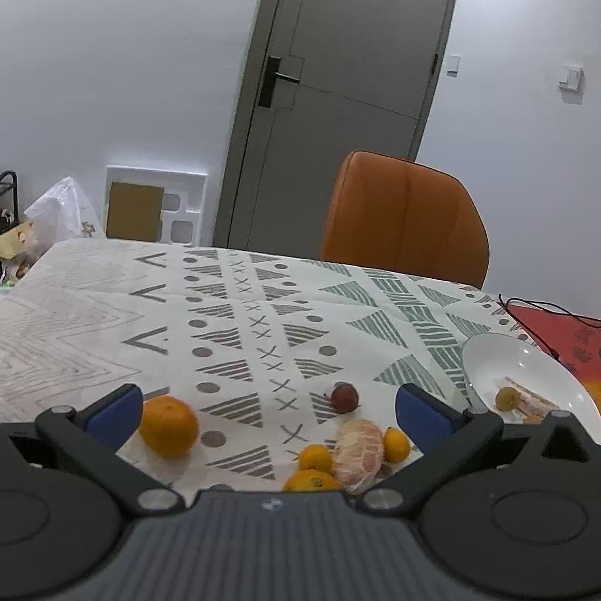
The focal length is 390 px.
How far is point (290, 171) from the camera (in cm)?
168.8
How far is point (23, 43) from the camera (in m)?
1.16
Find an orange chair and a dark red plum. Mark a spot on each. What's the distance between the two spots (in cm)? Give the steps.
Orange chair: at (405, 220), depth ≈ 86.4 cm
Dark red plum: at (345, 397), depth ≈ 31.2 cm
Gap in the image plane ≈ 36.9 cm
Depth gap = 86.4 - 31.2 = 55.2 cm
Straight-line distance = √(gap in the image plane² + depth gap²) = √(36.9² + 55.2²) = 66.4 cm
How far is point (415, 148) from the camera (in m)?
1.70
